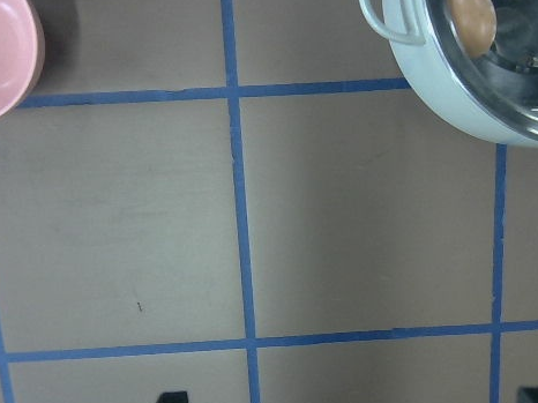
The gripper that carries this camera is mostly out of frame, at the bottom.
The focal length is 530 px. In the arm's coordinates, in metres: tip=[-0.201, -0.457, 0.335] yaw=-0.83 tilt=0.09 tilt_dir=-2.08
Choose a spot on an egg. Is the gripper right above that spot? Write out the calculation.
Egg: at (469, 2)
Going straight down, the gripper lands at: (309, 202)
Error right in the image ≈ 0.115 m
Error up in the image ≈ 0.158 m
Image right, in the arm's axes = (cos(yaw), sin(yaw)) = (cos(-0.83), sin(-0.83)) = (0.675, -0.738)
Image up, in the arm's axes = (-sin(yaw), cos(yaw)) = (0.738, 0.675)
Move = error right × image right + error up × image up = 0.115 × (0.675, -0.738) + 0.158 × (0.738, 0.675) = (0.194, 0.022) m
Target = tip + move = (-0.201, -0.457) + (0.194, 0.022) = (-0.007, -0.435) m
Length of the move = √(0.194² + 0.022²) = 0.195 m
Lined up (within 0.02 m)? 0.195 ≥ 0.02, so no
